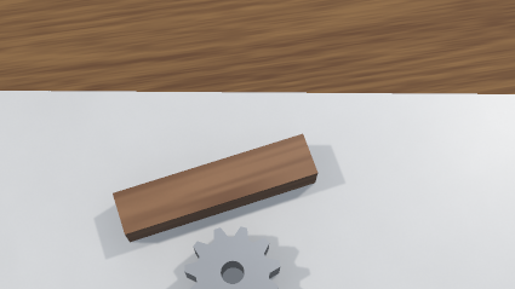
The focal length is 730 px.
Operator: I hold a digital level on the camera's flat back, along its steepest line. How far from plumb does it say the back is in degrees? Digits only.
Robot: 69
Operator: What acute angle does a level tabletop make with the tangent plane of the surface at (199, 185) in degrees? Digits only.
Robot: 0
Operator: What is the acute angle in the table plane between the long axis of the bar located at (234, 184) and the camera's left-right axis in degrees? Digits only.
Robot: 19
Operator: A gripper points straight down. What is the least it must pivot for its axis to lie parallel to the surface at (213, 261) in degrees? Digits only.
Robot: 90
